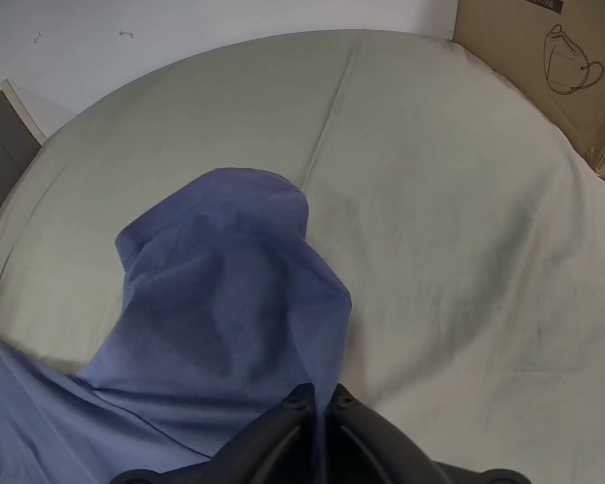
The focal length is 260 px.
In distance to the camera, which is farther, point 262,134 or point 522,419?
point 262,134

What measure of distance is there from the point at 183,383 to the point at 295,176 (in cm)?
15.9

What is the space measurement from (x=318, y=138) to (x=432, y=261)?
0.146 metres

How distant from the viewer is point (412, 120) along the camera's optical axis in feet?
0.750

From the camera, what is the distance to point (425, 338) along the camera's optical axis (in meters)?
0.117

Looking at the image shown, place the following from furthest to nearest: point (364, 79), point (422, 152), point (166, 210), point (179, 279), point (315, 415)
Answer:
point (364, 79)
point (422, 152)
point (166, 210)
point (179, 279)
point (315, 415)

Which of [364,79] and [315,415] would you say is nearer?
[315,415]

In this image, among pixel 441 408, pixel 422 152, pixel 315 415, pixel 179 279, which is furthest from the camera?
pixel 422 152

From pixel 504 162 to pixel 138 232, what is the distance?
0.318 metres

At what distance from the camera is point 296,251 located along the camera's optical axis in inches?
5.90

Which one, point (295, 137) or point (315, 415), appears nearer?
point (315, 415)

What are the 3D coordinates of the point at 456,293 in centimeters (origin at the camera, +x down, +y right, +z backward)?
(2.8, 8.8, -12.8)

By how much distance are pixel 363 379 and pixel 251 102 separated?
1.017 ft

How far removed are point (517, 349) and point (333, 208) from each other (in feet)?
0.484

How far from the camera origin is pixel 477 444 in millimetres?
81

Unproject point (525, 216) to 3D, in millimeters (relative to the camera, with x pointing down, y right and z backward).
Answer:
(-28, 173, -152)

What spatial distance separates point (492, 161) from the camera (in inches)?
7.42

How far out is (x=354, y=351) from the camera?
0.393 ft

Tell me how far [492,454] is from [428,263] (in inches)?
4.64

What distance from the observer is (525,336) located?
4.18 inches

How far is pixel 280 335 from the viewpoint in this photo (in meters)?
0.128

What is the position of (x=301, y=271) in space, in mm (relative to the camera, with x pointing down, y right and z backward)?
(16, -1, -144)

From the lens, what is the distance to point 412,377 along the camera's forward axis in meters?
0.108
